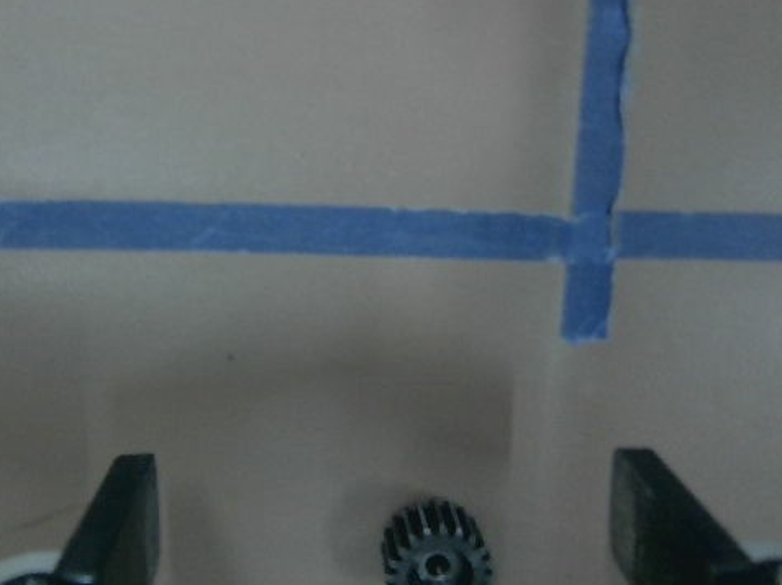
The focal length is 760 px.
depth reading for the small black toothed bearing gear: 15.3 cm
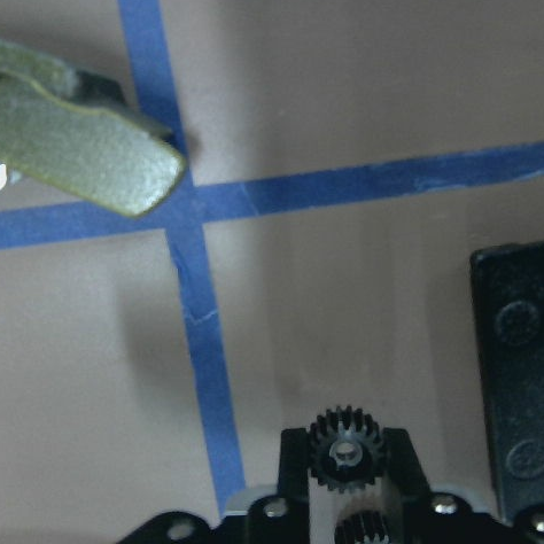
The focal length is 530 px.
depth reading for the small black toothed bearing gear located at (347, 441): 14.2 cm
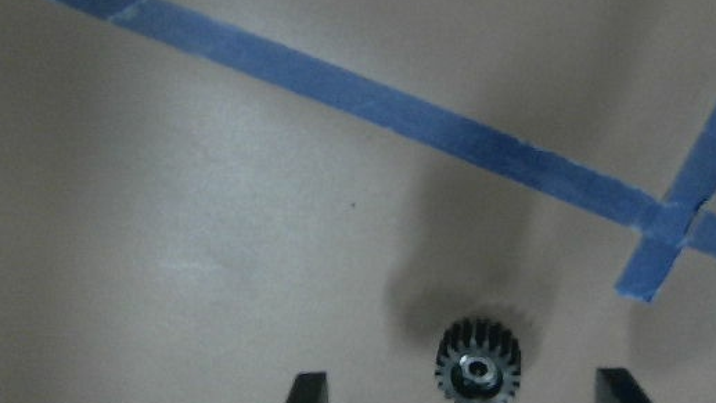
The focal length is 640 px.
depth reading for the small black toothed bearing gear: 16.0 cm
